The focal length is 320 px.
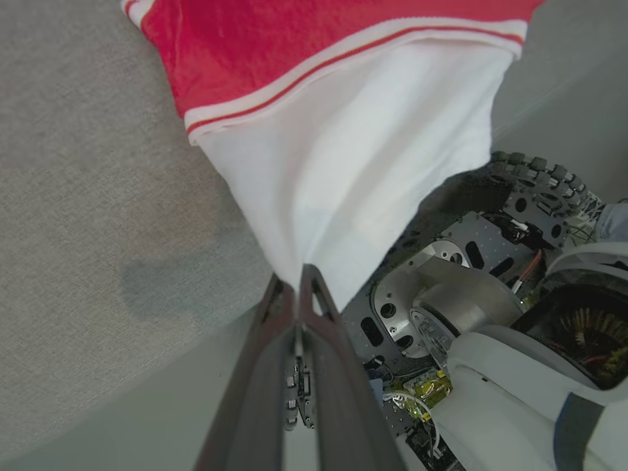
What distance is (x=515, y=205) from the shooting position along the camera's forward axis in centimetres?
53.3

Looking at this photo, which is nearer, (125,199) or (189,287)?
(125,199)

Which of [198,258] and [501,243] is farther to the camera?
[501,243]

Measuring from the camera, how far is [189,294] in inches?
9.21

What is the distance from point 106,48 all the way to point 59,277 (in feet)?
0.469

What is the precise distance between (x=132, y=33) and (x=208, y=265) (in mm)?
152

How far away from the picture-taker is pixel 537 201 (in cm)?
53.8

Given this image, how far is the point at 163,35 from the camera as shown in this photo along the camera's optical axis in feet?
0.575

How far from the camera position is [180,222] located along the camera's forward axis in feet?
0.718

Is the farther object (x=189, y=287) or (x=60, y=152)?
(x=189, y=287)

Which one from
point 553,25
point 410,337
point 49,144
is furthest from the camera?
point 410,337

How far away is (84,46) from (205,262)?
0.487 feet

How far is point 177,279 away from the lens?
0.227 meters

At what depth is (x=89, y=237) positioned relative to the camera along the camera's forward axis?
19.8 cm

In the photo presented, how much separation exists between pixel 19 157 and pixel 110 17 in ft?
0.317

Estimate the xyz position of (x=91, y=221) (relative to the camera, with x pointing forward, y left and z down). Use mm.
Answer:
(197, 141, -9)

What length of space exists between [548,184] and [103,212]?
0.611 m

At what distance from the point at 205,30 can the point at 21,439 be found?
297 millimetres

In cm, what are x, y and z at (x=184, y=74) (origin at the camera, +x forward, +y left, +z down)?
(17.1, 6.9, -8.6)

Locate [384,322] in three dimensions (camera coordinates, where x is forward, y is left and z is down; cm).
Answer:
(51.1, -11.2, 13.9)

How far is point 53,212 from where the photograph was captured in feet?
0.617

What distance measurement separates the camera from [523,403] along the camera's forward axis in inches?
8.83

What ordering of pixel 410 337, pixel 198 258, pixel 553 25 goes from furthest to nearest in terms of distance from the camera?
pixel 410 337 → pixel 553 25 → pixel 198 258
